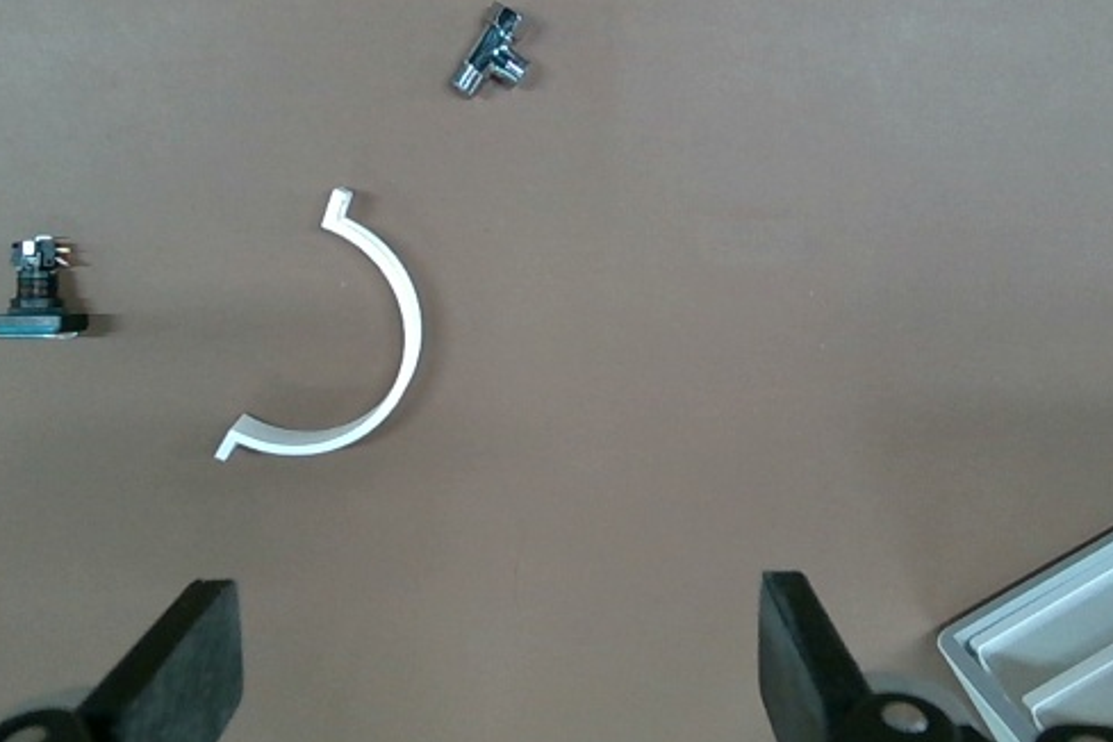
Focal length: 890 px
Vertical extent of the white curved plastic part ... 1.6 centimeters
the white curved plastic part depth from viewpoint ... 57.9 centimeters
